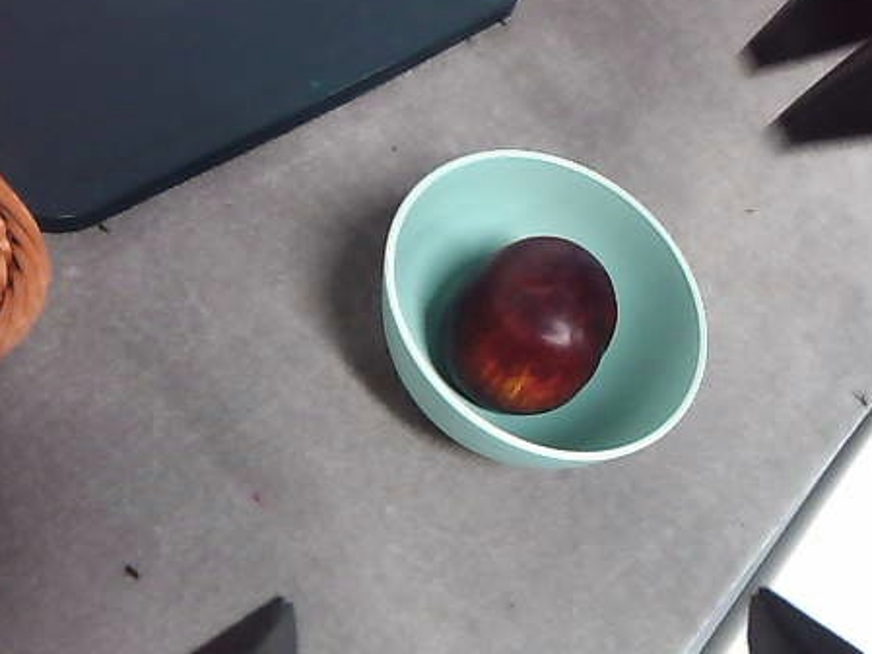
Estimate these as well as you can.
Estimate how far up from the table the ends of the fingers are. 17.8 cm
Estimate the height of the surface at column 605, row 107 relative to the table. 0.0 cm
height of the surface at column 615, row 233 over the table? 3.9 cm
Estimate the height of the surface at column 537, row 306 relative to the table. 5.7 cm
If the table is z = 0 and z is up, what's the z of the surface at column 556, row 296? 5.8 cm
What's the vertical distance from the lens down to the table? 29.3 cm
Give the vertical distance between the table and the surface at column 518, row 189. 3.9 cm
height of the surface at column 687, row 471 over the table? 0.0 cm
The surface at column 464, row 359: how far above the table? 2.8 cm
